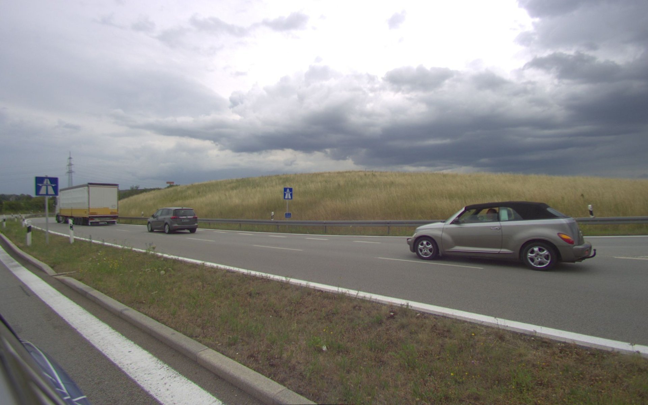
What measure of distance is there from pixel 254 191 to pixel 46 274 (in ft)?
122

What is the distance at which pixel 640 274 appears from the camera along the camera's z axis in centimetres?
655

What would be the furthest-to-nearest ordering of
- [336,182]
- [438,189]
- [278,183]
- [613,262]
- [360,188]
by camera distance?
1. [278,183]
2. [336,182]
3. [360,188]
4. [438,189]
5. [613,262]

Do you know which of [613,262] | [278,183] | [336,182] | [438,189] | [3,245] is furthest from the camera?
[278,183]

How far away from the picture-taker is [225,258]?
983 cm

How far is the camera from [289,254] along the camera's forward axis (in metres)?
10.8

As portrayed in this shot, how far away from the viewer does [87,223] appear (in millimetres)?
33109

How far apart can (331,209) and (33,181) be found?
18528 mm

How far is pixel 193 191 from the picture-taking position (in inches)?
2138

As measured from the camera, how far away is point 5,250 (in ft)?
42.7

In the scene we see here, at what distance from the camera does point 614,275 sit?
6503mm

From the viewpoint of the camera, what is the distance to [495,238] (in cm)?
783

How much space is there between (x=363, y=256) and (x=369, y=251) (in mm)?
1656

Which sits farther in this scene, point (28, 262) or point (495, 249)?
point (28, 262)

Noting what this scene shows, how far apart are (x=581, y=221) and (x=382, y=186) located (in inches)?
1196

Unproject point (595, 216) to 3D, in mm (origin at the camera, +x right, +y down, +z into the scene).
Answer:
(5510, 289, 6716)

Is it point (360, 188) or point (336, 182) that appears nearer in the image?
point (360, 188)

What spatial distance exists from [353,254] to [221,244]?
6.55m

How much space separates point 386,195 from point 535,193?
11.0 metres

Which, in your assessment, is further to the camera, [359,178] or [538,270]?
[359,178]

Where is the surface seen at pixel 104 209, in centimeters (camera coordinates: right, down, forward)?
(-2046, 74, 3216)

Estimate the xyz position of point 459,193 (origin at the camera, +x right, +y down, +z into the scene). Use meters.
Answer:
(11.29, -0.62, 27.13)

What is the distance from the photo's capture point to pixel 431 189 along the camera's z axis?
3023 cm
